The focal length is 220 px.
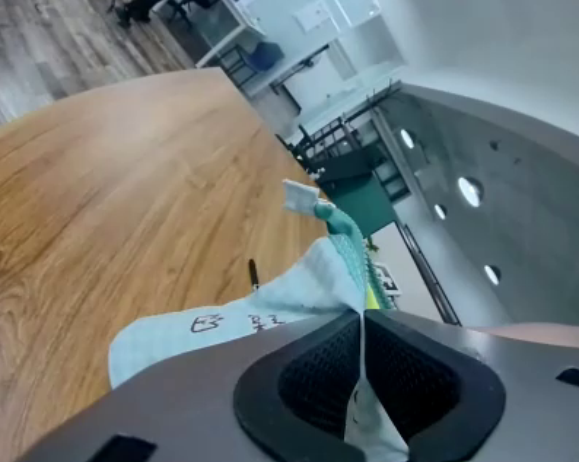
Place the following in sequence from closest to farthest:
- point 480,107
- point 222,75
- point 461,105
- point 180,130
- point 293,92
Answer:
1. point 180,130
2. point 222,75
3. point 480,107
4. point 461,105
5. point 293,92

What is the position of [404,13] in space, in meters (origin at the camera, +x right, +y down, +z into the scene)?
(1.534, -3.397, 2.141)

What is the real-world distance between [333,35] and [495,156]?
3728mm

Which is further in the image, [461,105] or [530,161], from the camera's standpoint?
[530,161]

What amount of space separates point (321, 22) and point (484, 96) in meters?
2.618

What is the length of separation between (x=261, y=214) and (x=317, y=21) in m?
3.562

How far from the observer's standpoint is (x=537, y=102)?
2.551 feet

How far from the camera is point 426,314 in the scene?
695 mm

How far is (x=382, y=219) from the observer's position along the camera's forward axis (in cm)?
126.4

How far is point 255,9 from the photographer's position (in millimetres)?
2373

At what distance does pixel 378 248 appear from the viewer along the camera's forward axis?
1.025 m

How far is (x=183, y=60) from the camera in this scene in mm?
2004

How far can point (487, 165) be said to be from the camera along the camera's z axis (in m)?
3.230

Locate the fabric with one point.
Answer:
(250, 321)

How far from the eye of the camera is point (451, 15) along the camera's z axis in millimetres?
1908

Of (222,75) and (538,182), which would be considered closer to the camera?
(222,75)

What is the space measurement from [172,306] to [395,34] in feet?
13.567

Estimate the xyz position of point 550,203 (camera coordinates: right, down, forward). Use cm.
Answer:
(402.4, -31.1, 190.9)
